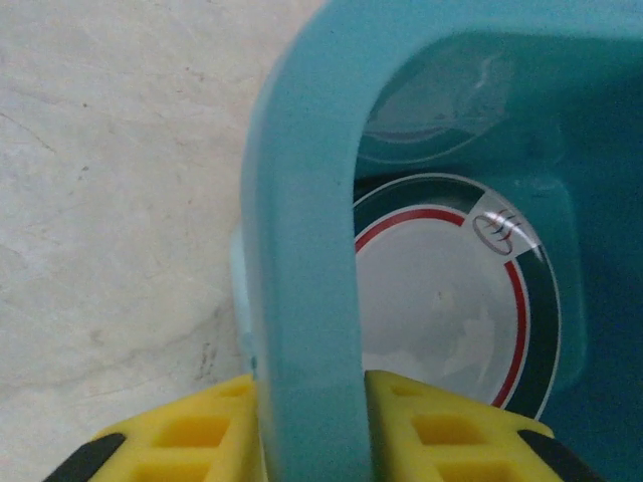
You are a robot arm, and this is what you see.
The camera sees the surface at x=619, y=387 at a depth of 30.7 cm.
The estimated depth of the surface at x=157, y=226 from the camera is 21.6 cm.
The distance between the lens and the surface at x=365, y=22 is 6.1 cm.
